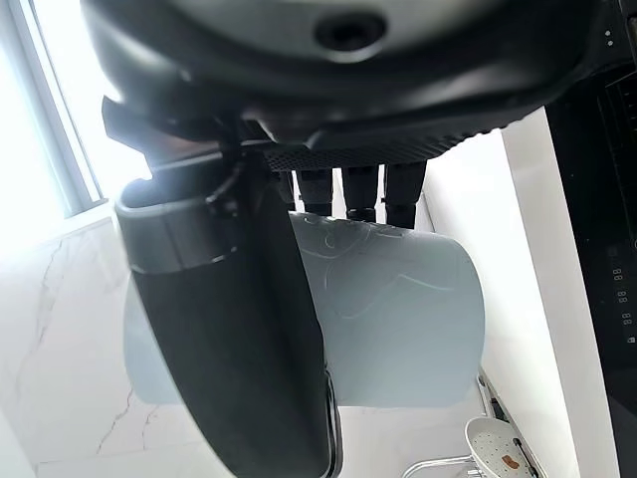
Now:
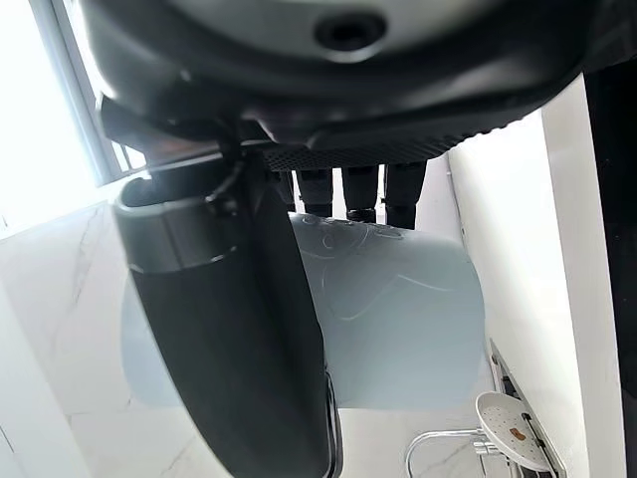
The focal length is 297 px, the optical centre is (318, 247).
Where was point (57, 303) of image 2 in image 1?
[19, 343]
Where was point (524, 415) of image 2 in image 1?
[515, 441]
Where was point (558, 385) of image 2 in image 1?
[546, 409]
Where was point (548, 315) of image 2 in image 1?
[528, 335]
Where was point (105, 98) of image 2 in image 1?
on the gripper
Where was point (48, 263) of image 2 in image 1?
[9, 300]
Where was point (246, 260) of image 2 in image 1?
on the gripper
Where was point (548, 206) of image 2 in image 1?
[517, 224]
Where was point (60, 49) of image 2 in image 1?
[28, 80]
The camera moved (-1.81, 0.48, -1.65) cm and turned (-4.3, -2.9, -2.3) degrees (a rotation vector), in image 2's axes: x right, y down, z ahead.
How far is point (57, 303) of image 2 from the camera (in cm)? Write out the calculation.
Match in image 1: (19, 343)
Lens distortion: small
With the camera's turn undone = (19, 343) rotated by (4.3, 2.9, 2.3) degrees = (50, 304)
Disparity in x = 50 − 57 = -7 px, too small to triangulate
Estimated depth ≈ 96.1 cm
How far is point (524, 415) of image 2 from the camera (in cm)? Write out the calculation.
Match in image 1: (515, 441)
Lens distortion: small
With the camera's turn undone = (515, 441) rotated by (4.3, 2.9, 2.3) degrees = (520, 424)
Disparity in y = 424 − 415 = 9 px, too small to triangulate
Estimated depth ≈ 57.1 cm
